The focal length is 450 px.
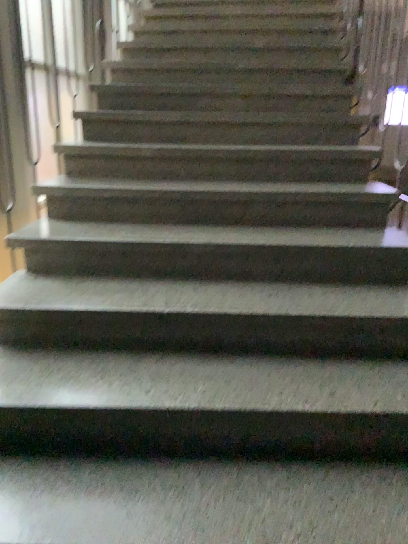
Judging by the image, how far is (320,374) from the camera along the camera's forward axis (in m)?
1.47

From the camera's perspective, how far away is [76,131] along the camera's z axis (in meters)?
2.60

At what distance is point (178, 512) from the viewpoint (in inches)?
44.4

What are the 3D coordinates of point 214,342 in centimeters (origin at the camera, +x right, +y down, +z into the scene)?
(4, 26, 155)

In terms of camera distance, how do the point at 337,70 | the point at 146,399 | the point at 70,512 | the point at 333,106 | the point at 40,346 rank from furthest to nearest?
1. the point at 337,70
2. the point at 333,106
3. the point at 40,346
4. the point at 146,399
5. the point at 70,512

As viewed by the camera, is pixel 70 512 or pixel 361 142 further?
pixel 361 142

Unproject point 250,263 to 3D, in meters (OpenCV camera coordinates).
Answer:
(0.19, -0.01, 1.77)

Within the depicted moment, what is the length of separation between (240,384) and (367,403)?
0.37m

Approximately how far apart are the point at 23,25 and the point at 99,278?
3.97 feet

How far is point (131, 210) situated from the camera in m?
2.07

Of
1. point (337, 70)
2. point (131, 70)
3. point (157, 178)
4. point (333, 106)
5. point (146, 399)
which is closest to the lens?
point (146, 399)

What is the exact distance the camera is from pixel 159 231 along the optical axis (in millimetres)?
1949

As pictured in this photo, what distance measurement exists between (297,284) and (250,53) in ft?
7.35

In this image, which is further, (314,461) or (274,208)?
(274,208)

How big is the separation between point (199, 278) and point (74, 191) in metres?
0.78

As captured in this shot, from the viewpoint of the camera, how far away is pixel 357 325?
1.53m

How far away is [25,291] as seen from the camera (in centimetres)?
168

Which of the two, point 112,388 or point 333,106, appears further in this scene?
point 333,106

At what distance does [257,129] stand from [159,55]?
4.22 feet

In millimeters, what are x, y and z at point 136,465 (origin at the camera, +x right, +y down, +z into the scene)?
(-190, 565, 1286)

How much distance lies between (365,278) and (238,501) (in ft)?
3.25

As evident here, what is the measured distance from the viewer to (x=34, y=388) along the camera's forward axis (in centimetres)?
136

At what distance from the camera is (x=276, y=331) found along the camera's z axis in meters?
1.53
